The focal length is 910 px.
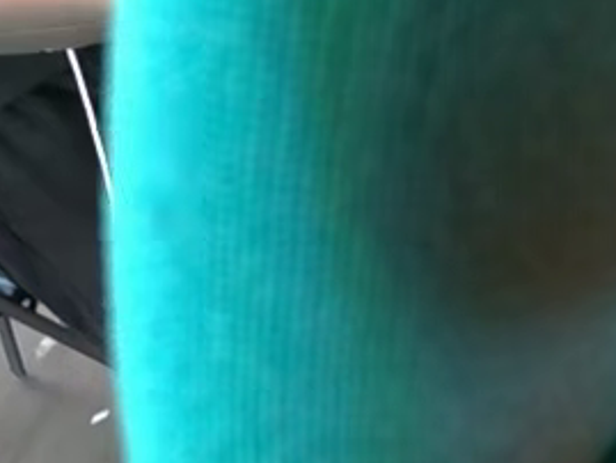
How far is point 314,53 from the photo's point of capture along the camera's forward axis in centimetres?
4.7

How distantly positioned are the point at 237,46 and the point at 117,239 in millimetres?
14

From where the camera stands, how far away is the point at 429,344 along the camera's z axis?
5.3 cm

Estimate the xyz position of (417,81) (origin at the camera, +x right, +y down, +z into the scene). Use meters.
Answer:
(0.006, -0.008, 0.048)

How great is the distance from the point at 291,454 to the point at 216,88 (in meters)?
0.02

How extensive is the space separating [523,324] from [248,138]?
0.066ft

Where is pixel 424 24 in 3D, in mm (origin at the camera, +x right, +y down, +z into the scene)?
(6, -11, 48)

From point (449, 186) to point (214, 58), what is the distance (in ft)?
0.05

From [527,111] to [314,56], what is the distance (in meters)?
0.01

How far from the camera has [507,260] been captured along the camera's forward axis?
0.173 feet

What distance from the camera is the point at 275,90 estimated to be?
0.05m

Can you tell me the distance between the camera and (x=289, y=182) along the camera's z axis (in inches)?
1.93

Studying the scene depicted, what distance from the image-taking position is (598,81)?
5.1 cm

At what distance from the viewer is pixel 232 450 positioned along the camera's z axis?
53 millimetres

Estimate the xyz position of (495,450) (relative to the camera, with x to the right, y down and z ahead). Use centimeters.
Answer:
(1.2, 1.3, 5.5)

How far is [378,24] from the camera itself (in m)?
0.05

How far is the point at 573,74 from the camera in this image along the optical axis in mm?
50

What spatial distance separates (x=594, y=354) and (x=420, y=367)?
0.01 meters
